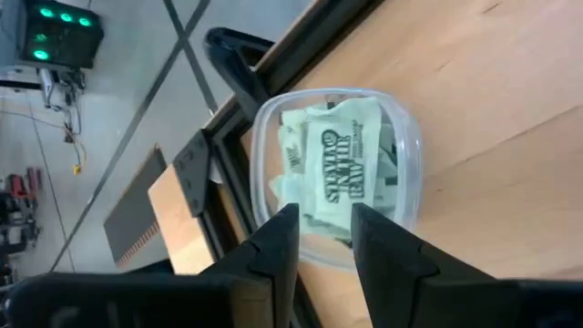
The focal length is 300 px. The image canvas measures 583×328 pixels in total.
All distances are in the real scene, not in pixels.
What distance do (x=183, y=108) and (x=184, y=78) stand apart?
0.172m

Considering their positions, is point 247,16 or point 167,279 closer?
point 167,279

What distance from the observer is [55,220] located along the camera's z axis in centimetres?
371.1

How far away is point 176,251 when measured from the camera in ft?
1.140

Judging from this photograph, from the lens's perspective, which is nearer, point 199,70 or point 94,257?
point 199,70

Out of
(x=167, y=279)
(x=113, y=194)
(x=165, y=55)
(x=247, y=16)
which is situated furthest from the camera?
(x=113, y=194)

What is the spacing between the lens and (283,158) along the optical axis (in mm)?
150

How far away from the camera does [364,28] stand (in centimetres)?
17.7

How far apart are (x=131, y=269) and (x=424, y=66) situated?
9.179ft

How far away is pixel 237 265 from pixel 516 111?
0.472 ft

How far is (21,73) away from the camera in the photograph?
3.111 meters

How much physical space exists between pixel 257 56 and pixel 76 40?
114.62 inches

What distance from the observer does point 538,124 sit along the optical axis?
13.0cm

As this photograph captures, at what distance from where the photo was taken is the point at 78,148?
298.6 centimetres

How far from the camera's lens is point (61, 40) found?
2.327 meters

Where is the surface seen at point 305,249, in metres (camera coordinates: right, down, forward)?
(0.006, 0.042, 0.151)

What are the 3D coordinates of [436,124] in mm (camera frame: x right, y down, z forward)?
(76, -23, 157)
